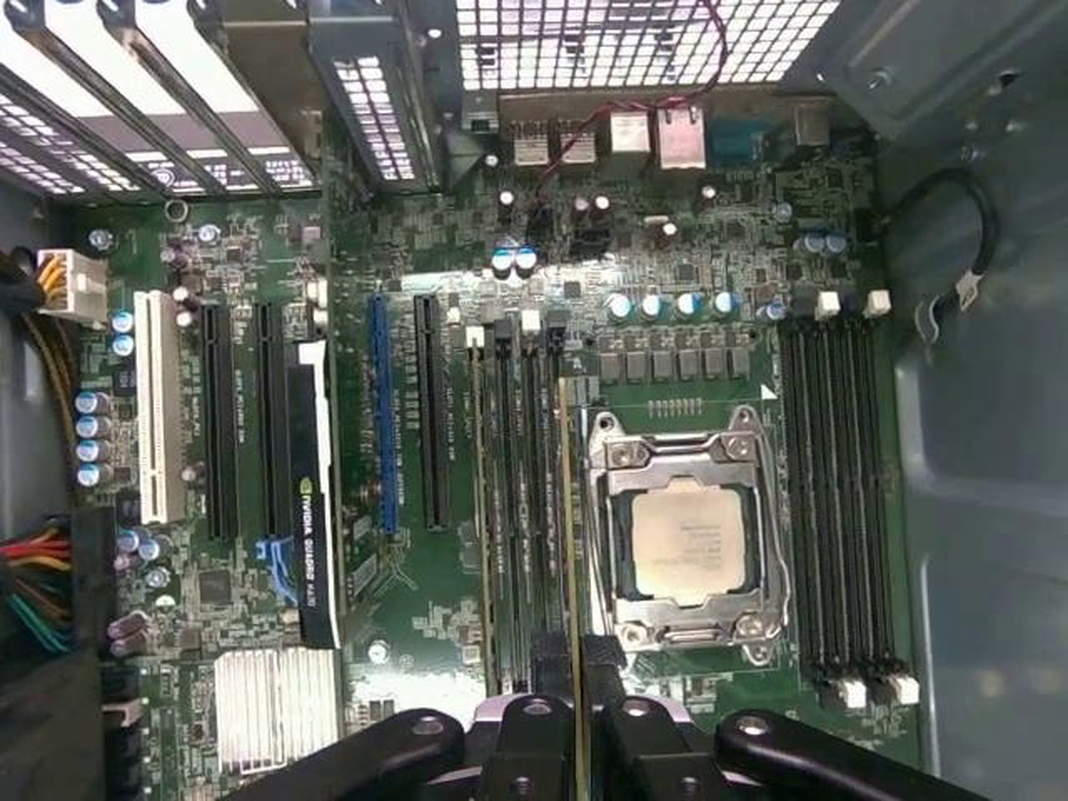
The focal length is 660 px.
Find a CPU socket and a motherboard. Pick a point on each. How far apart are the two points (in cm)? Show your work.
CPU socket: pixel (688, 566), depth ≈ 25.4 cm
Motherboard: pixel (431, 438), depth ≈ 25.6 cm
Difference across the image ≈ 11.1 cm
Depth difference = 25.6 - 25.4 = 0.2 cm
Distance = √(difference across the image² + depth difference²) = √(11.1² + 0.2²) = 11.1 cm
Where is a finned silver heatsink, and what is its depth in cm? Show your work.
Position in the image: (276, 693)
Edge pixels: (216, 713), (339, 708)
Span in pixels = √((339 - 216)² + (713 - 708)²) = 123 px
Actual span ≈ 4.5 cm
Depth = focal length × actual span / span in pixels = 660 × 4.5 / 123 = 24.1 cm
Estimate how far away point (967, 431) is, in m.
0.234
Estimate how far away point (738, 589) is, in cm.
25.6
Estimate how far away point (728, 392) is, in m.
0.264
